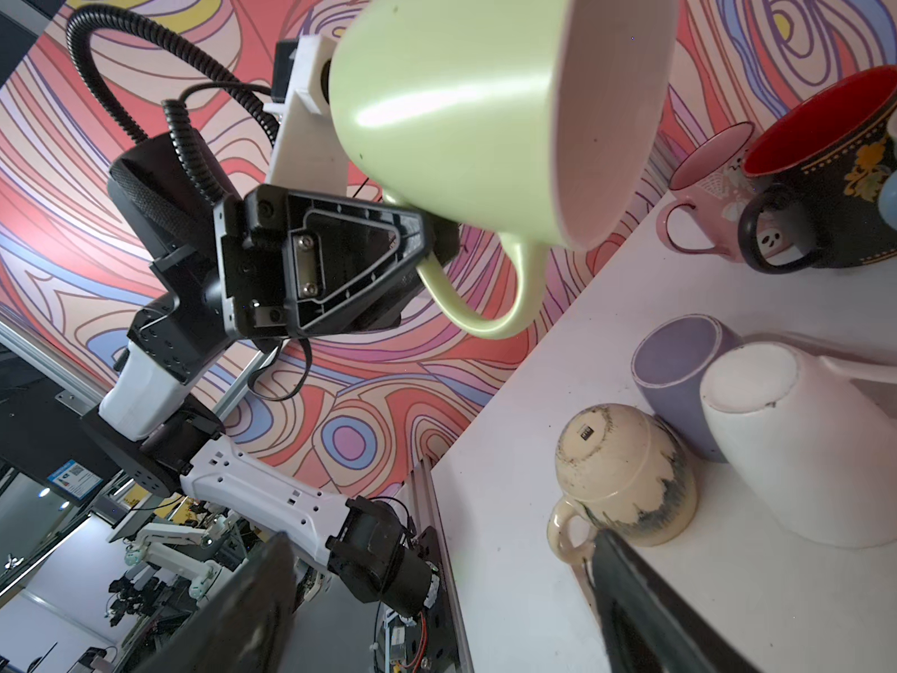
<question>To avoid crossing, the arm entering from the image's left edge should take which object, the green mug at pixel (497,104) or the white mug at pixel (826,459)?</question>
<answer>the green mug</answer>
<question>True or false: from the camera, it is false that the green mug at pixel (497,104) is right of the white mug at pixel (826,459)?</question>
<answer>true</answer>
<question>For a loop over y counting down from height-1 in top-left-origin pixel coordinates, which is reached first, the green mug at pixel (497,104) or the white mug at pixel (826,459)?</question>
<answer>the white mug</answer>
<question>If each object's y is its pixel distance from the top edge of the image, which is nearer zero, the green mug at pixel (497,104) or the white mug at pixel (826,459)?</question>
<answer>the green mug</answer>
